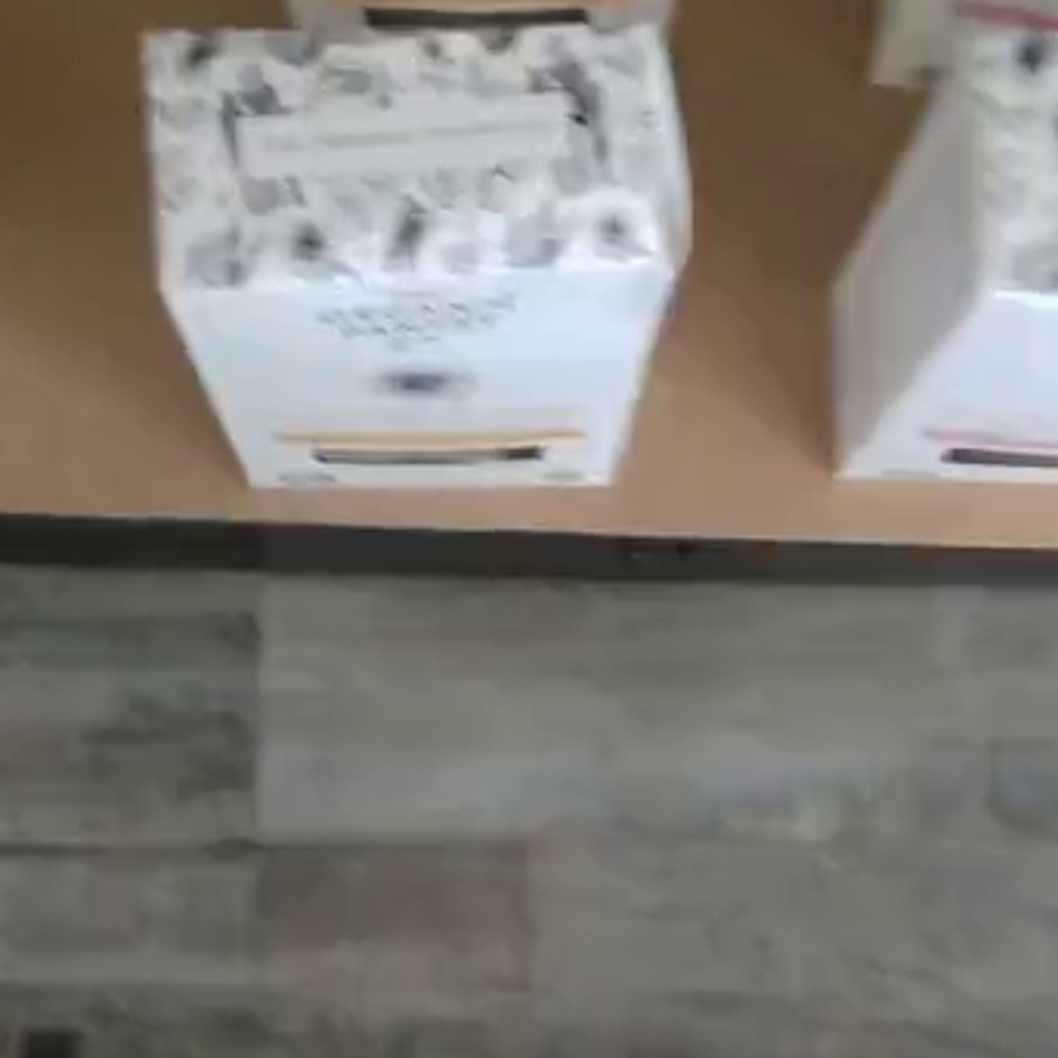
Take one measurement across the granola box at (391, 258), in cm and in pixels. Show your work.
Real size ≈ 12.3 cm
Edges: (163, 264), (686, 252)
Apparent size = √((686 - 163)² + (264 - 252)²) = 523 px
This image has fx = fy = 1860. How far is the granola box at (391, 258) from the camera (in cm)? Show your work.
Depth = focal length · real size / apparent size = 1860 · 12.3 / 523 = 43.7 cm
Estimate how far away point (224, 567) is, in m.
0.686
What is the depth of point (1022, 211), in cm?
44.0
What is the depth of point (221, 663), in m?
0.682
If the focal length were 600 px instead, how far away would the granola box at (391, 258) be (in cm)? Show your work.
Depth = focal length · real size / apparent size = 600 · 12.3 / 523 = 14.1 cm
